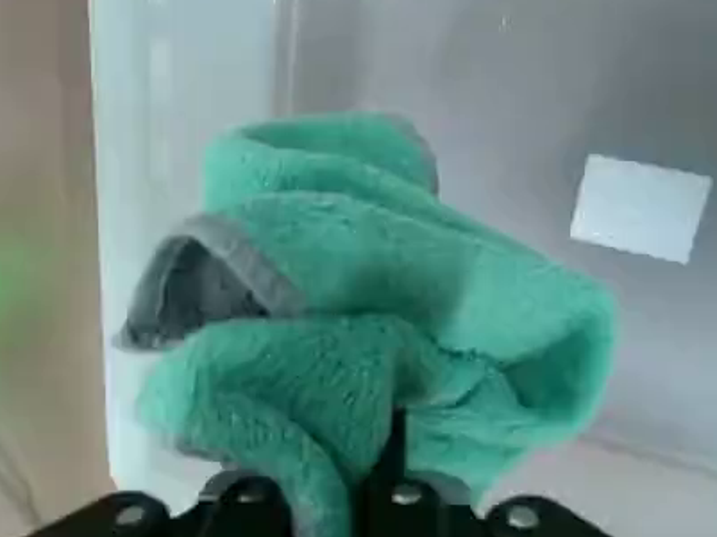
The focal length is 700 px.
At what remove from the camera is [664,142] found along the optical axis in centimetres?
25.0

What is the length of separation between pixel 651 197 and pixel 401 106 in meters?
0.104

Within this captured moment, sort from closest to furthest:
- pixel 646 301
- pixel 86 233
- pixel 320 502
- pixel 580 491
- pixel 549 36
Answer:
1. pixel 320 502
2. pixel 549 36
3. pixel 646 301
4. pixel 580 491
5. pixel 86 233

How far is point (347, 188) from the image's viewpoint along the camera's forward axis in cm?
14.6

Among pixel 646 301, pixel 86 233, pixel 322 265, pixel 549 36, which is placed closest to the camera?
pixel 322 265

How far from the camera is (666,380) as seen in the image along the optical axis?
291 millimetres

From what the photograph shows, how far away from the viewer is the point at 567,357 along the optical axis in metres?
0.148

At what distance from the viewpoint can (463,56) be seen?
10.29 inches

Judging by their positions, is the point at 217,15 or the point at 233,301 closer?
the point at 233,301

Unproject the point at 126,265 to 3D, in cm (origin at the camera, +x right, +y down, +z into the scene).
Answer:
(-8.1, -0.1, 24.6)

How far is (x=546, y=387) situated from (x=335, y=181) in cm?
6.4

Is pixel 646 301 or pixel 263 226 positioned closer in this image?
pixel 263 226

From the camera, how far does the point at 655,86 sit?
0.797ft

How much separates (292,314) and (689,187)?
0.611 feet

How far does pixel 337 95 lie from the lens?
28.7 centimetres

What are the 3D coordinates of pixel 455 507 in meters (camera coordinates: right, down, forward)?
(0.015, 0.037, 0.110)

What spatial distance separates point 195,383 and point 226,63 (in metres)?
0.189

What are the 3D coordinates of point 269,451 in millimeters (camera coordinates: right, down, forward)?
(-14, 30, 116)

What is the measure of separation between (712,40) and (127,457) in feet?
0.830

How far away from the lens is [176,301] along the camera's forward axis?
0.146 m

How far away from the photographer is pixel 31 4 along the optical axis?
321mm

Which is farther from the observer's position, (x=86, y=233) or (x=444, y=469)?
(x=86, y=233)

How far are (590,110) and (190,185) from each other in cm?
15.5
